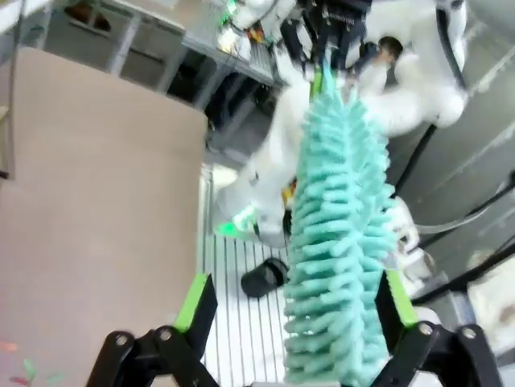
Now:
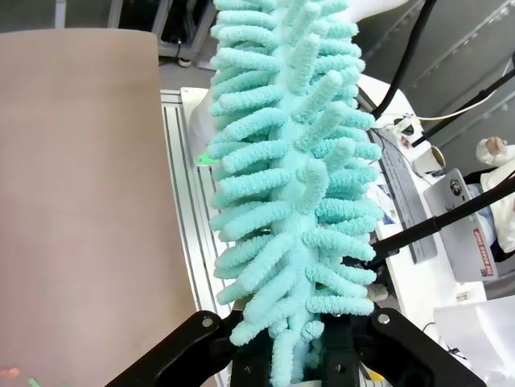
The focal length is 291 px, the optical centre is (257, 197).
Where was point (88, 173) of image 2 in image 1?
[132, 210]
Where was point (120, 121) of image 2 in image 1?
[166, 178]
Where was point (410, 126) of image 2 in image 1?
[408, 235]
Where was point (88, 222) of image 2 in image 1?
[124, 249]
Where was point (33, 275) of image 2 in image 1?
[63, 274]
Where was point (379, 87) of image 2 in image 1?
hidden
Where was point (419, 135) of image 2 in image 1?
[415, 244]
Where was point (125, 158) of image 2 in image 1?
[165, 208]
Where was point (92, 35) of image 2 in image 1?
[154, 98]
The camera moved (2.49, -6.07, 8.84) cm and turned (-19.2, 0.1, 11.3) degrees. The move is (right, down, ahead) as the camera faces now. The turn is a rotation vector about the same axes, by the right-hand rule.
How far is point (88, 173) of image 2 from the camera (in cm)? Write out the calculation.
Match in image 1: (132, 210)
Lens distortion: too large to triangulate
Estimated depth ≈ 40.1 cm
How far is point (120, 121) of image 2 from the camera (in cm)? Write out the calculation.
Match in image 1: (166, 178)
Lens distortion: too large to triangulate
Estimated depth ≈ 46.3 cm
